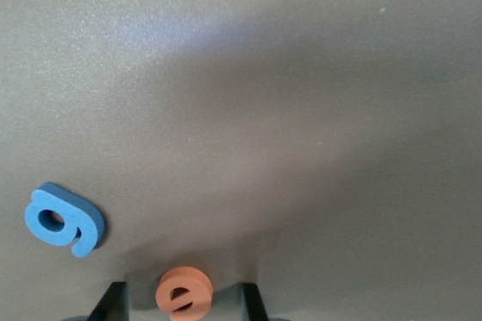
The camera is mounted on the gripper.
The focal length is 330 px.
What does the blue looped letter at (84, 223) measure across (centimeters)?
3.3 cm
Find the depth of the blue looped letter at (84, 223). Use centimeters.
14.1 cm
